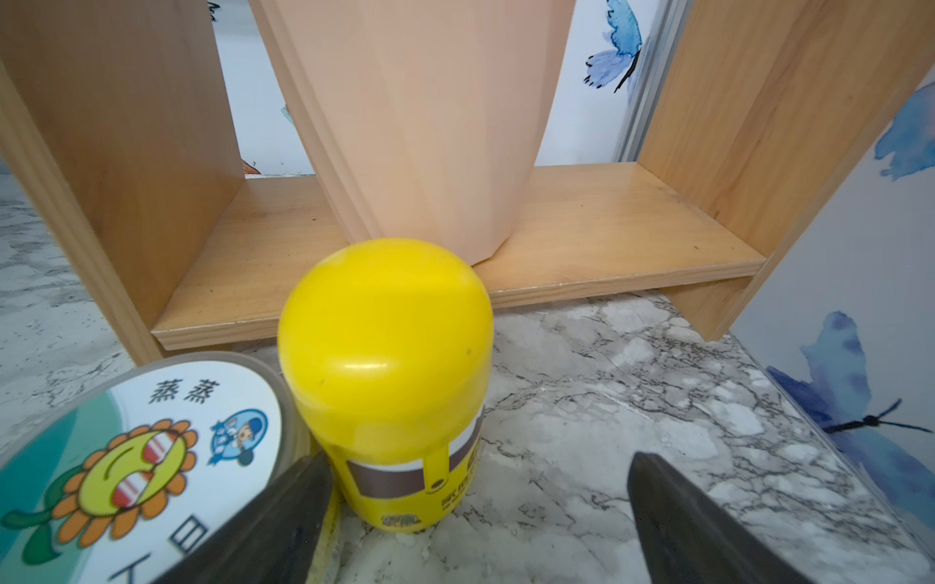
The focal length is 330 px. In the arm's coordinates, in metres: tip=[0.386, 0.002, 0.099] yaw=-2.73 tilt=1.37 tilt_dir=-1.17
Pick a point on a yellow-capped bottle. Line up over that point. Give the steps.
Yellow-capped bottle: pixel (384, 354)
Where the gripper would land: (459, 571)
Offset right in the picture ≈ -0.025 m
Offset up in the picture ≈ 0.017 m
Picture right, in the arm's axes = (cos(yaw), sin(yaw)) = (cos(-2.73), sin(-2.73)) = (-0.916, -0.400)
Picture up, in the arm's axes = (-sin(yaw), cos(yaw)) = (0.400, -0.916)
Move = offset right * picture right + offset up * picture up = -0.025 * (-0.916, -0.400) + 0.017 * (0.400, -0.916) = (0.030, -0.006) m
Target = tip + move = (0.386, 0.002) + (0.030, -0.006) = (0.416, -0.004) m
Length of the move = sqrt(0.030^2 + (-0.006)^2) = 0.031 m
Already lined up (within 0.02 m)? 0.031 >= 0.02, so no
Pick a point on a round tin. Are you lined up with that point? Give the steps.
Round tin: pixel (142, 445)
Where the gripper would land: (459, 571)
Offset right in the picture ≈ -0.099 m
Offset up in the picture ≈ 0.005 m
Picture right, in the arm's axes = (cos(yaw), sin(yaw)) = (cos(-2.73), sin(-2.73)) = (-0.916, -0.400)
Picture up, in the arm's axes = (-sin(yaw), cos(yaw)) = (0.400, -0.916)
Move = offset right * picture right + offset up * picture up = -0.099 * (-0.916, -0.400) + 0.005 * (0.400, -0.916) = (0.093, 0.035) m
Target = tip + move = (0.386, 0.002) + (0.093, 0.035) = (0.479, 0.037) m
Length of the move = sqrt(0.093^2 + 0.035^2) = 0.099 m
Lined up (within 0.02 m)? 0.099 >= 0.02, so no
